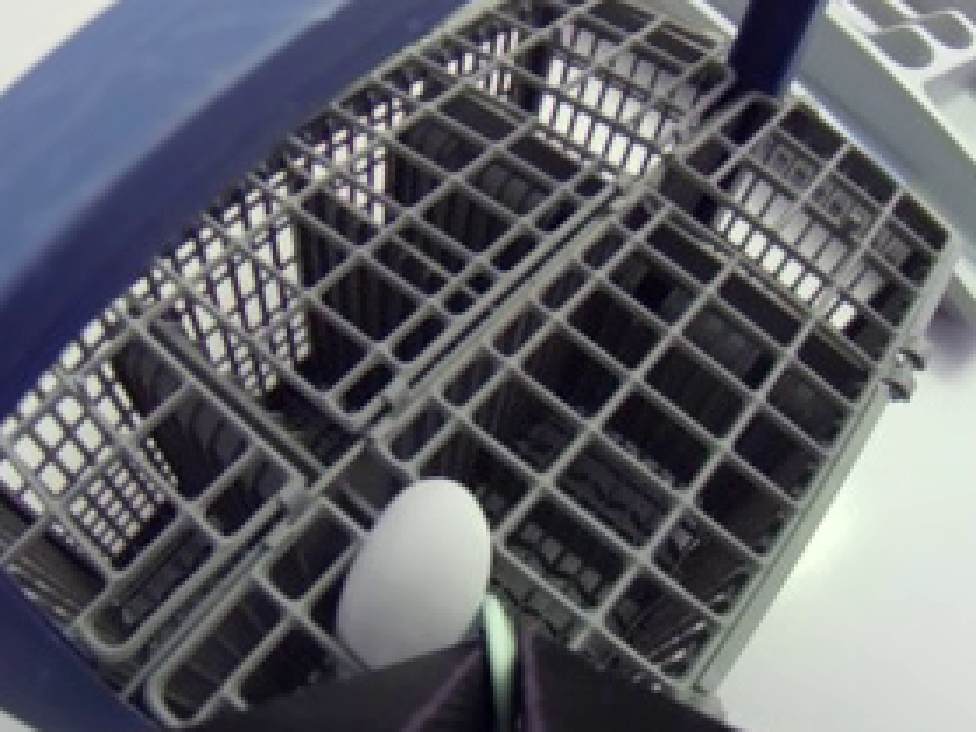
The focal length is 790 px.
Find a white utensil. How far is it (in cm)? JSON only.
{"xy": [411, 569], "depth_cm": 11.4}
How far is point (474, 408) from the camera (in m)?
0.143
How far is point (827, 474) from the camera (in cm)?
15.0
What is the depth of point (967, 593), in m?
0.283
